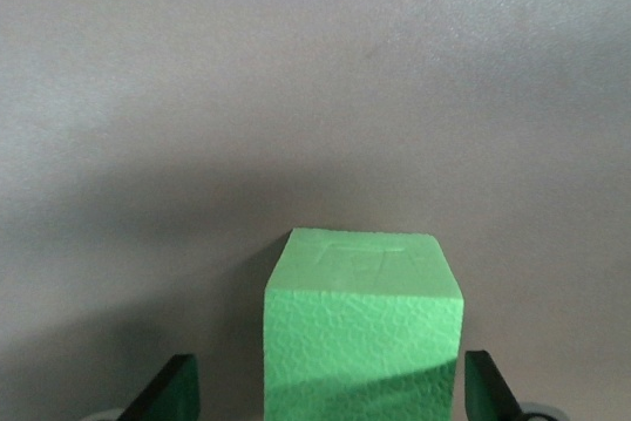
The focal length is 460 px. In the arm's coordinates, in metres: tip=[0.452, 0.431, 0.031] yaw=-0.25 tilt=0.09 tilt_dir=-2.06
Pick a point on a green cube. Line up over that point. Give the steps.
Green cube: pixel (363, 361)
Spot straight below the gripper: (332, 358)
Gap right in the picture ≈ 0.012 m
Gap up in the picture ≈ 0.011 m
Picture right, in the arm's axes = (cos(yaw), sin(yaw)) = (cos(-0.25), sin(-0.25)) = (0.969, -0.247)
Picture up, in the arm's axes = (-sin(yaw), cos(yaw)) = (0.247, 0.969)
Move = gap right · picture right + gap up · picture up = 0.012 · (0.969, -0.247) + 0.011 · (0.247, 0.969) = (0.014, 0.008) m
Goal = tip + move = (0.452, 0.431) + (0.014, 0.008) = (0.466, 0.439) m
Distance to move = √(0.014² + 0.008²) = 0.016 m
Lined up before moving (within 0.02 m)? 0.016 < 0.02, so yes
